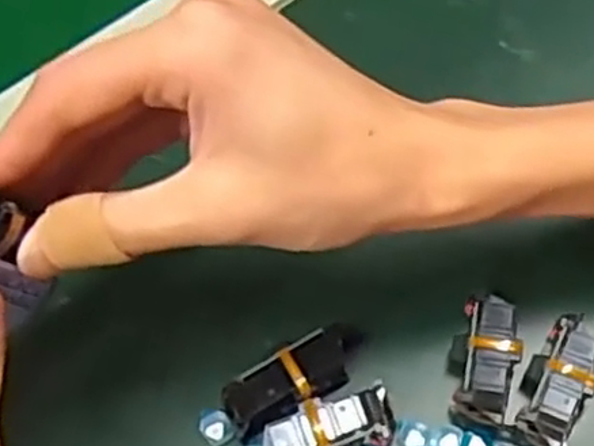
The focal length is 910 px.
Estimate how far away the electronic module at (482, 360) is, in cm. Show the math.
Edges: (501, 297), (468, 420)
True span ≈ 4.7 cm
Apparent span = √((501 - 468)² + (420 - 297)²) = 127 px
Depth = focal length · true span / apparent span = 910 · 4.7 / 127 = 33.7 cm
